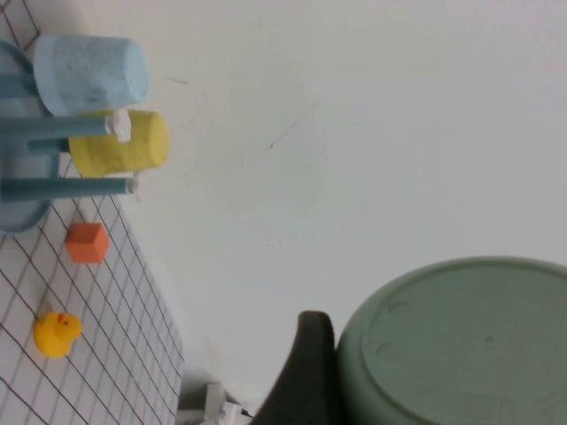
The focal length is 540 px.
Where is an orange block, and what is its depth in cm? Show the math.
Location: (87, 242)
Edge pixels: (65, 243), (108, 243)
Size in the image = 108 − 65 = 43 px
Physical size ≈ 5.2 cm
Depth = focal length × physical size ÷ size in the image = 540 × 5.2 ÷ 43 = 65.3 cm
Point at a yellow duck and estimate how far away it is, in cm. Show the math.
Location: (58, 333)
Edge pixels: (54, 357), (59, 312)
Size in the image = √((59 − 54)² + (357 − 312)²) = 45 px
Physical size ≈ 4.8 cm
Depth = focal length × physical size ÷ size in the image = 540 × 4.8 ÷ 45 = 57.6 cm
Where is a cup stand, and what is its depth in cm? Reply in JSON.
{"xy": [13, 217], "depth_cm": 55.1}
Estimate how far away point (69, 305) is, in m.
0.644
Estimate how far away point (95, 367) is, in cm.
70.4
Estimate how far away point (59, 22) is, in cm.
65.3
